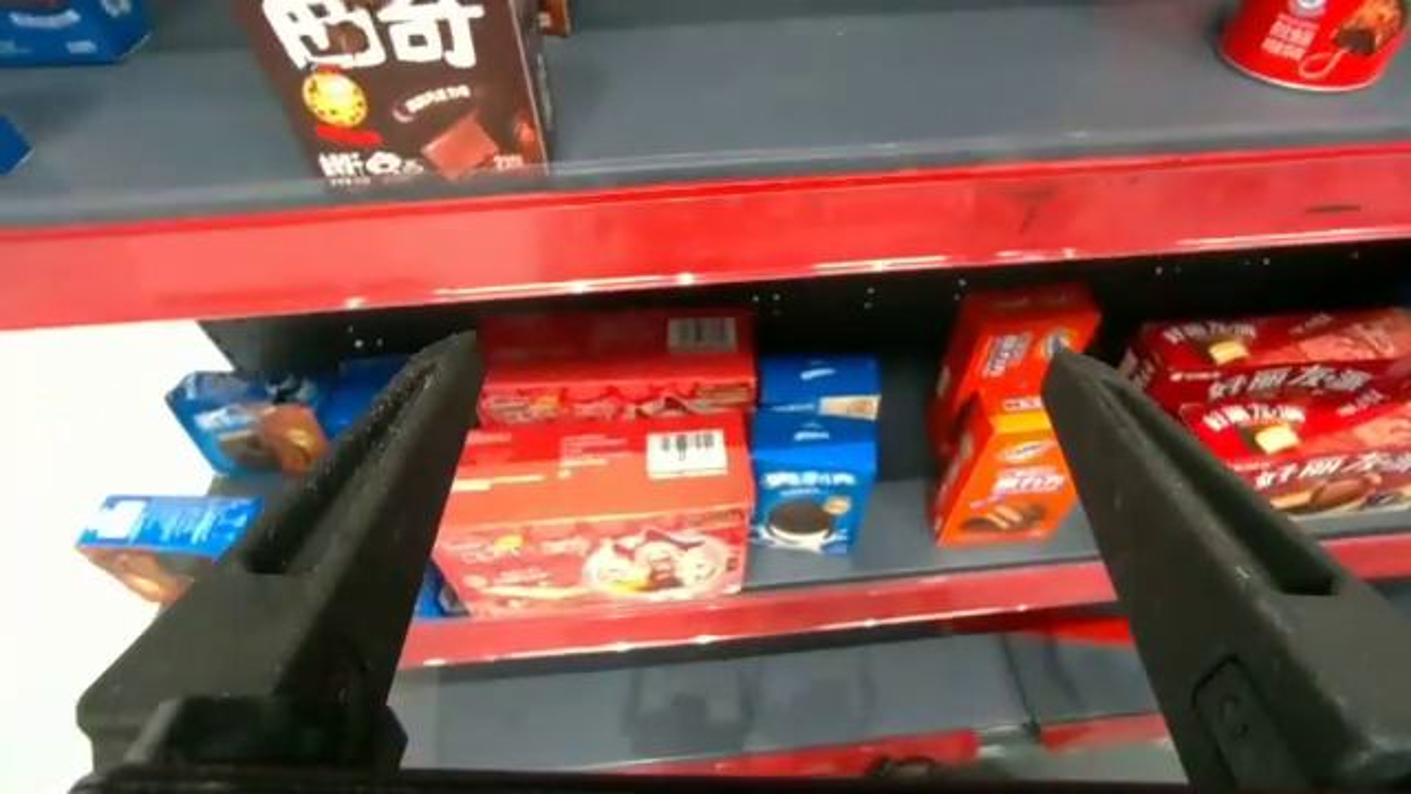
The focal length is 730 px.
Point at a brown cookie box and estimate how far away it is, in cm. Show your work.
Location: (395, 80)
Endpoints: (278, 92), (543, 92)
Size in pixels = 543 - 278 = 265 px
True size ≈ 9.3 cm
Depth = focal length * true size / size in pixels = 730 * 9.3 / 265 = 25.6 cm
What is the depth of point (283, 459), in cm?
65.6
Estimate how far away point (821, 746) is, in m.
0.942
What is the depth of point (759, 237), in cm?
28.4
